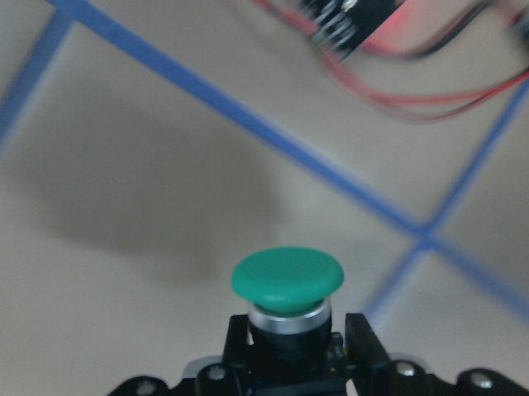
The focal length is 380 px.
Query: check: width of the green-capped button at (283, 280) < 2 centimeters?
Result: nope
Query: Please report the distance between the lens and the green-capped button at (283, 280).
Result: 13.6 centimeters
